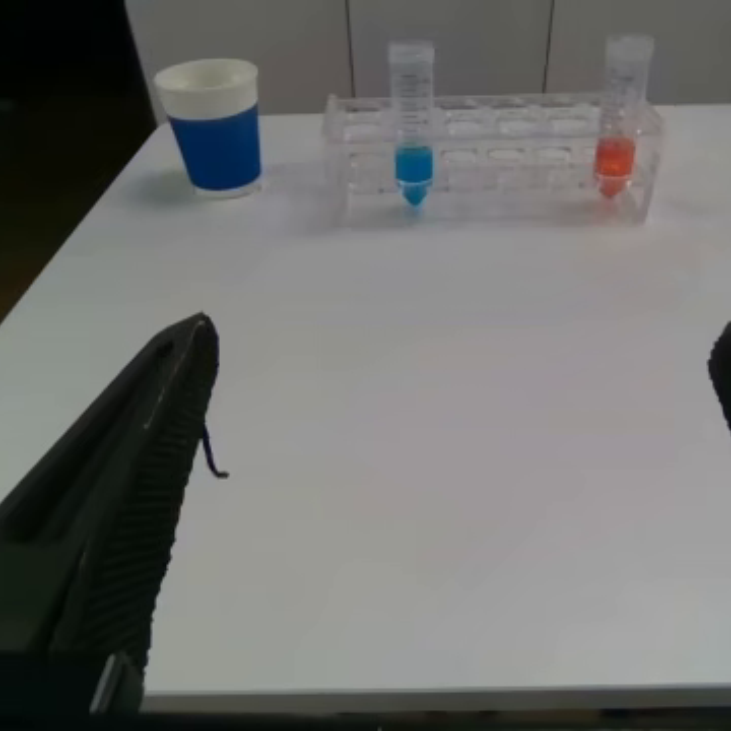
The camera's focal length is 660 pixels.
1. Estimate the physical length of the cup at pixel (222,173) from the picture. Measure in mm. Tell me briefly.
107 mm or so.
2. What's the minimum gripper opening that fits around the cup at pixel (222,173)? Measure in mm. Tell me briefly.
Something like 63 mm.
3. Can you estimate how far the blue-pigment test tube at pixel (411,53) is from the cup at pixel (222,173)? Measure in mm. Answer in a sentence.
It's about 180 mm.
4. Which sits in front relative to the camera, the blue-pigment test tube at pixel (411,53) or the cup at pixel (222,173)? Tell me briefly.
The blue-pigment test tube.
